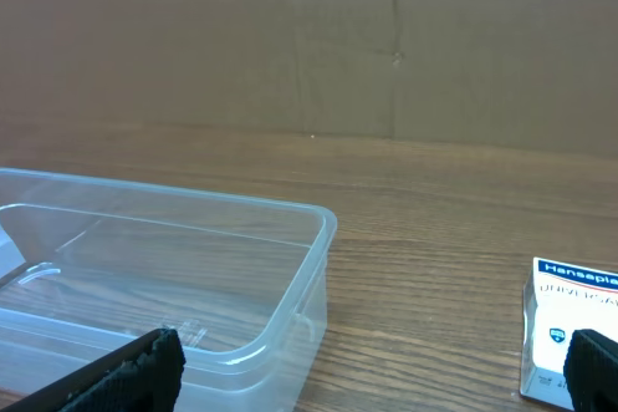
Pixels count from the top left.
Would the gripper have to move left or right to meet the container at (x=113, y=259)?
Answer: left
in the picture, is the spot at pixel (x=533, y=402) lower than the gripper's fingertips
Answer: yes
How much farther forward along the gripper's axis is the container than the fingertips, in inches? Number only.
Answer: 9.2
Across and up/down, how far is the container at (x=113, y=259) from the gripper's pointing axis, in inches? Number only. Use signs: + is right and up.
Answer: (-9.1, -4.9)
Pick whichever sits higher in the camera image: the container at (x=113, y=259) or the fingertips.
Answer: the container at (x=113, y=259)
